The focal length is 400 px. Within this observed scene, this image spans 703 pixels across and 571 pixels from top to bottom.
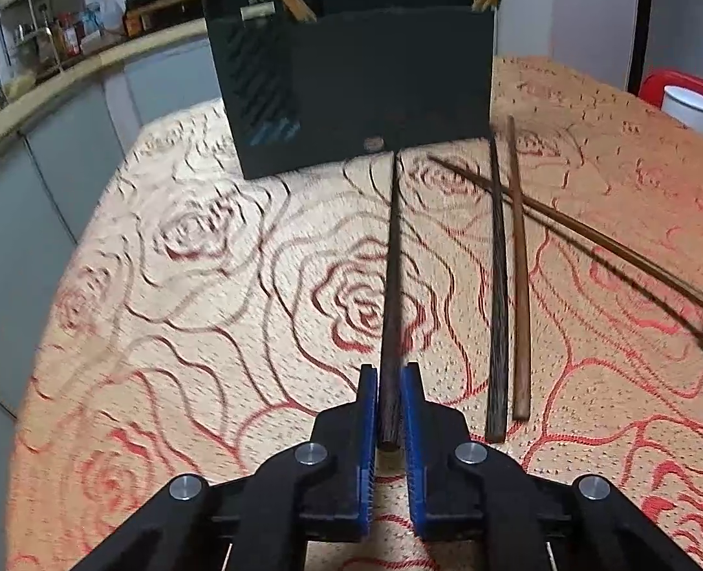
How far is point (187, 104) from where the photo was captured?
1.006 metres

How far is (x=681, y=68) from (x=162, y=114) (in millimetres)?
2447

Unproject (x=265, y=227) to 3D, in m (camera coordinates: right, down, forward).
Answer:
(-0.055, -0.037, 0.248)

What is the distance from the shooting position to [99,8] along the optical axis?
1045mm

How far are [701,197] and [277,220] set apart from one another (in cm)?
33.4

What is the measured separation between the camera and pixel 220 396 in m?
0.161

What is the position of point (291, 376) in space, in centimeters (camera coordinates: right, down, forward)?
(-2.6, 3.8, 16.6)

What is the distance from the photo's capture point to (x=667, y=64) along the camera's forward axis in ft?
4.685

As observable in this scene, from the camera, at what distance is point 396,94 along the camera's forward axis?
0.273 m

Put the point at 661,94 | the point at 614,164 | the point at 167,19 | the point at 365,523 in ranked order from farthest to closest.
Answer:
the point at 167,19
the point at 661,94
the point at 614,164
the point at 365,523

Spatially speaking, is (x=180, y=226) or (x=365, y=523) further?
(x=180, y=226)

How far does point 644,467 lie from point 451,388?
0.087 meters

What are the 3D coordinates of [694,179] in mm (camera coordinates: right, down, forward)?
(301, -94, 246)

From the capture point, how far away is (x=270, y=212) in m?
0.261

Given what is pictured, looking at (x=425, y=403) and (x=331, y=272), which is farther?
(x=331, y=272)

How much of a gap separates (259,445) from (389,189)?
18.5cm

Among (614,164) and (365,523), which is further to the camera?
(614,164)

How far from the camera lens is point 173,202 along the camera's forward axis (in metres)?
0.294

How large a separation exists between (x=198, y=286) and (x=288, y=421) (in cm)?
10.4

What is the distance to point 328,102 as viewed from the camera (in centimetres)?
26.7

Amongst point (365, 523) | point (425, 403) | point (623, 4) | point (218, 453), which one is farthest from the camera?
point (623, 4)

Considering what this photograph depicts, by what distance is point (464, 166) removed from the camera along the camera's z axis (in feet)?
0.909

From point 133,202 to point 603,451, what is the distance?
1.209ft
